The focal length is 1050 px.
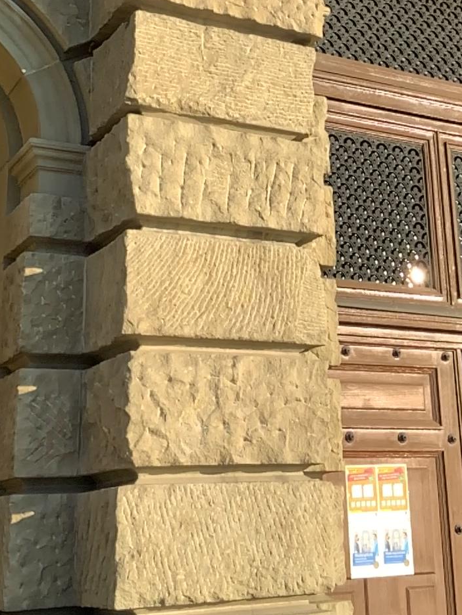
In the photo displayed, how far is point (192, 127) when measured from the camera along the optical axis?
15.1ft

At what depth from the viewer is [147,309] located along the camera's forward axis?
171 inches

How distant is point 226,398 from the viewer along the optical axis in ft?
14.5

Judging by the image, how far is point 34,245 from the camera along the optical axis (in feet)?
16.0

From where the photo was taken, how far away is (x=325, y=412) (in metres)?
4.56

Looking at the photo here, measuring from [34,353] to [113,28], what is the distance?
1486 millimetres

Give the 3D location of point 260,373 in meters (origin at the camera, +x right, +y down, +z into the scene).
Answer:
(0.13, 0.28, 4.52)

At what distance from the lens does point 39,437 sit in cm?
455

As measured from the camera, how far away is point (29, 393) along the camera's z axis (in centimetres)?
462

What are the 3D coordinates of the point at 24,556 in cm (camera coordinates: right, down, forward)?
(-82, 99, 446)

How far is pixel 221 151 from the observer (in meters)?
4.64

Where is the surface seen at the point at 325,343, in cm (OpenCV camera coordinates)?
(41, 16, 464)

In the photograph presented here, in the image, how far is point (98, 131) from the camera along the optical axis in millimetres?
4627
